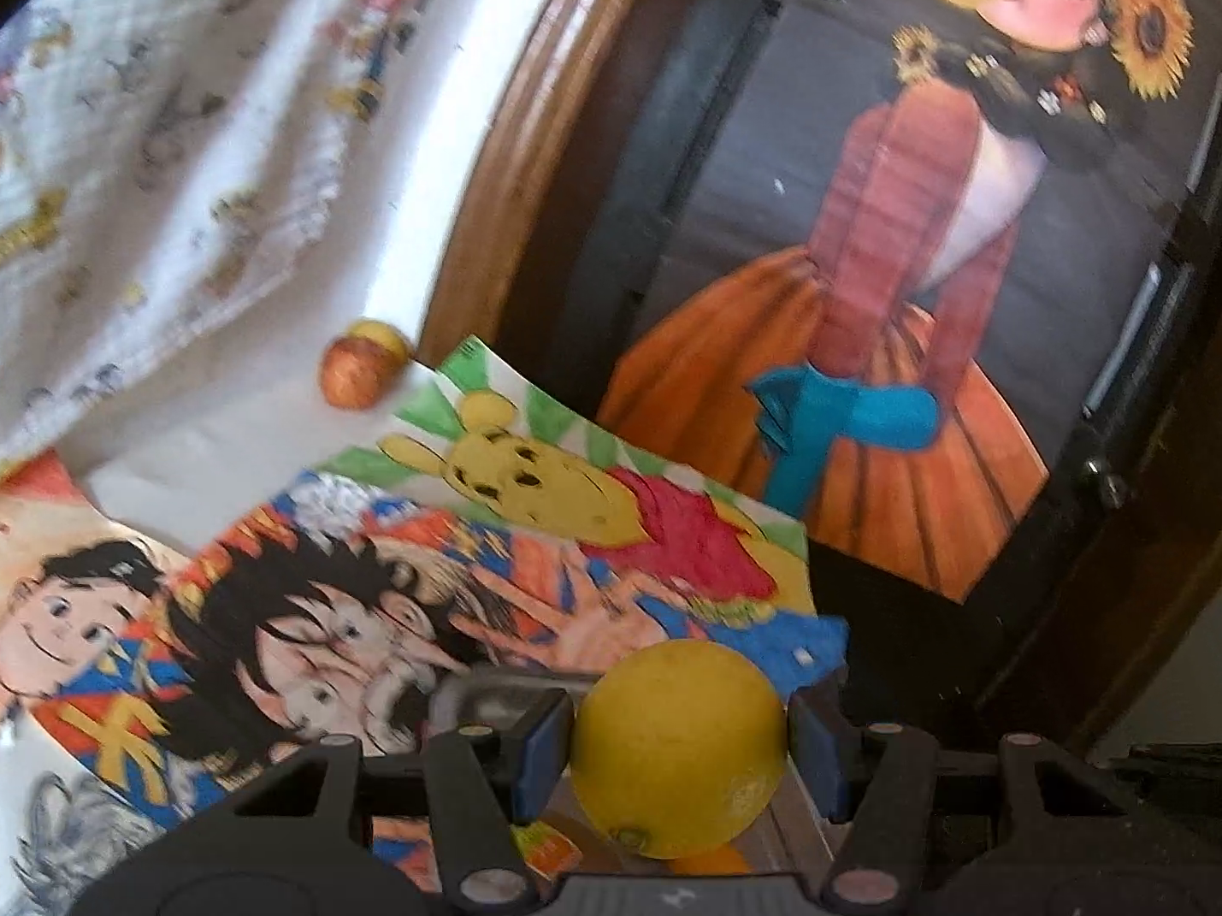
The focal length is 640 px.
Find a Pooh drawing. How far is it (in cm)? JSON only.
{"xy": [605, 501], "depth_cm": 50.9}
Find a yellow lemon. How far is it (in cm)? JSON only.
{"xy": [678, 747], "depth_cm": 12.2}
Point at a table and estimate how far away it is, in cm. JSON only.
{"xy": [238, 434], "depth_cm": 36.8}
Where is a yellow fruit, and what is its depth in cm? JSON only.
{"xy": [386, 335], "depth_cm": 49.8}
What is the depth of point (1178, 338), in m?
0.667
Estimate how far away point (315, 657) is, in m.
0.258
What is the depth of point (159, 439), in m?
0.319
